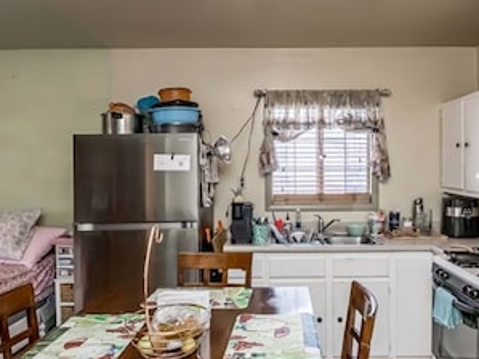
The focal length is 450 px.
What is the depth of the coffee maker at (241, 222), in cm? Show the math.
Edges: (241, 201), (241, 244)
Actual size ≈ 34.4 cm
Size in the image = 244 - 201 = 43 px
Depth = focal length × actual size / size in the image = 450 × 34.4 / 43 = 360.0 cm
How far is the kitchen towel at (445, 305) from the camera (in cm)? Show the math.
Edges: (446, 289), (446, 328)
Actual size ≈ 23.3 cm
Size in the image = 328 - 289 = 39 px
Depth = focal length × actual size / size in the image = 450 × 23.3 / 39 = 268.8 cm
